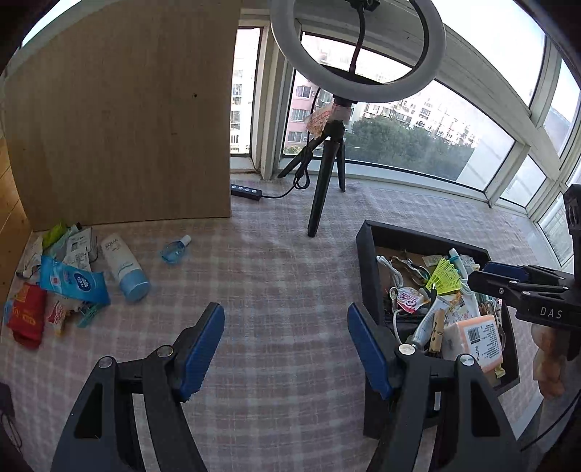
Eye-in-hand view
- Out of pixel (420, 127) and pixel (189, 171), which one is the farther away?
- pixel (420, 127)
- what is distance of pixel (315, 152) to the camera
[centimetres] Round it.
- 48 cm
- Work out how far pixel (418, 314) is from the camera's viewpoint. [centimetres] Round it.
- 26 cm
